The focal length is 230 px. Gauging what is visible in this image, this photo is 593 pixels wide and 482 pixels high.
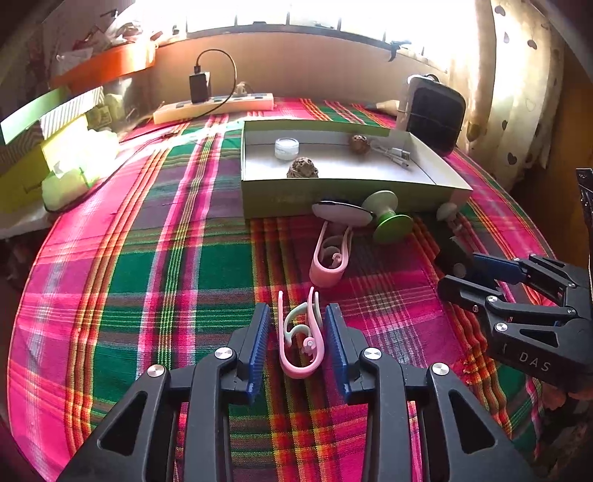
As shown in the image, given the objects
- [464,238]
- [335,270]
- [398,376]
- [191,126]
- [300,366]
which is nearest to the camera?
[398,376]

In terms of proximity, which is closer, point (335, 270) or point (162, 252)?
point (335, 270)

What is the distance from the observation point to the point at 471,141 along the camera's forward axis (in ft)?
1.324

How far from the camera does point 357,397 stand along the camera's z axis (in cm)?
6.4

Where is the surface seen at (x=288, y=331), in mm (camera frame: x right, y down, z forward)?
(-4, 44, 121)

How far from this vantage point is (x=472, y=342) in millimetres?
119

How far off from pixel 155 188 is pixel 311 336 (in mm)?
211

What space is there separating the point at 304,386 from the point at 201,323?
69 millimetres

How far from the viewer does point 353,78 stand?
50.0cm

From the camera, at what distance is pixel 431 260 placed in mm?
166

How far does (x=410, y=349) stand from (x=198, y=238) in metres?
0.166

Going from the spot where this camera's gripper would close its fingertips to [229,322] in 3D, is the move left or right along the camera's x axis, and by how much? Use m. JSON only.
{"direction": "left", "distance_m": 0.039}

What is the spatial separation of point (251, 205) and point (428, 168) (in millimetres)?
245

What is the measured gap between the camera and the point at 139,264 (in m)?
0.142

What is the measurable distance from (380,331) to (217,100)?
47.1cm

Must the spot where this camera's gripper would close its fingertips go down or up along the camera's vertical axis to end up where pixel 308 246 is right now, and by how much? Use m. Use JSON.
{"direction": "up", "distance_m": 0.039}

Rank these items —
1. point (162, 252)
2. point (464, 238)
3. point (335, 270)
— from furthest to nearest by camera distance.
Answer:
point (464, 238)
point (162, 252)
point (335, 270)

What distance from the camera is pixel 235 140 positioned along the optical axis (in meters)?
0.278

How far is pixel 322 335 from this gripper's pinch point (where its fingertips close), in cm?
2.4

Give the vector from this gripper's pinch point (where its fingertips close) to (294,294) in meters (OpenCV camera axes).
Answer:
(-0.001, -0.008, 0.009)

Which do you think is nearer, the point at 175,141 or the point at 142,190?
the point at 142,190

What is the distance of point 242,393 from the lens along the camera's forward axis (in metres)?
0.063

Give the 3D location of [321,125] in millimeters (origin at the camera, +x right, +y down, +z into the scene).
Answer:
(32, -162, 261)

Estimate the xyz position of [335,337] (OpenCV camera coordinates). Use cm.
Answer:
(1.6, 3.5, 8.8)

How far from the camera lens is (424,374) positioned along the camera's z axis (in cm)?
6.6

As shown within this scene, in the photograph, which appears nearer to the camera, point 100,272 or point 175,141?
point 100,272

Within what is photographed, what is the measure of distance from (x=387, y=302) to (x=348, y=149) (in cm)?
21.8
